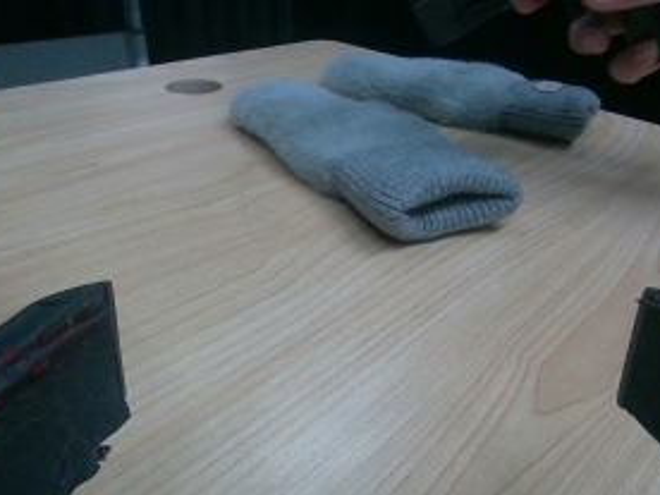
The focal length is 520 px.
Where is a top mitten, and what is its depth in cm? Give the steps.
Location: (465, 94)
Opposite edges: (328, 69), (591, 117)
Span in the image = √((591 − 328)² + (117 − 69)²) = 267 px
True span ≈ 21.0 cm
Depth = focal length × true span ÷ span in the image = 520 × 21.0 ÷ 267 = 40.9 cm
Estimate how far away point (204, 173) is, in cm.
31.5
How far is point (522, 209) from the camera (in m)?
0.297
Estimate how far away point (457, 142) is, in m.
0.378
